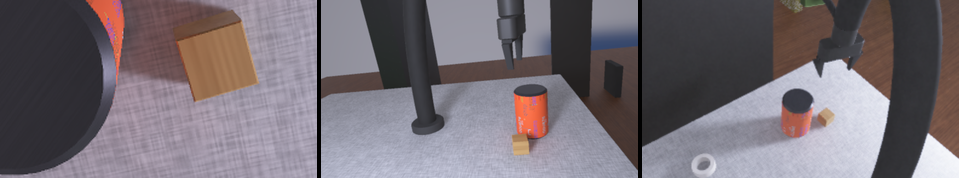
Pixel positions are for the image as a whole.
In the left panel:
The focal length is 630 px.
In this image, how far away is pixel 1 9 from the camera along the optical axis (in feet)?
0.664

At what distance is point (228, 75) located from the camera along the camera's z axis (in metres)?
0.293

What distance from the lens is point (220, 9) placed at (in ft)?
1.035

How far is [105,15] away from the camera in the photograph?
22.6cm

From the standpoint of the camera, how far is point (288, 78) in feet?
1.071

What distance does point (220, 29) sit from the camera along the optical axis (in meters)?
0.287
